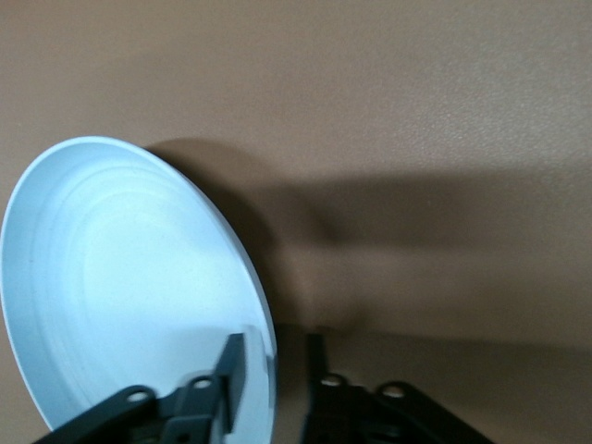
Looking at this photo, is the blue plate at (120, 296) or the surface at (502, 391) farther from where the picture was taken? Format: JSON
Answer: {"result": "blue plate at (120, 296)"}
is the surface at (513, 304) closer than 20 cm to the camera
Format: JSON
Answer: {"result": true}
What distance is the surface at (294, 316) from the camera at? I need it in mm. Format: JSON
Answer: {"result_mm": 173}
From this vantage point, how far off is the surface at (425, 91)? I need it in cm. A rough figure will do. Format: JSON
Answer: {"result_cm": 14}
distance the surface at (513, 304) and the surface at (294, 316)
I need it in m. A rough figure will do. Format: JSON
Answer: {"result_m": 0.09}
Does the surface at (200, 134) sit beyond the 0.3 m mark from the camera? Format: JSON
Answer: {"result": false}
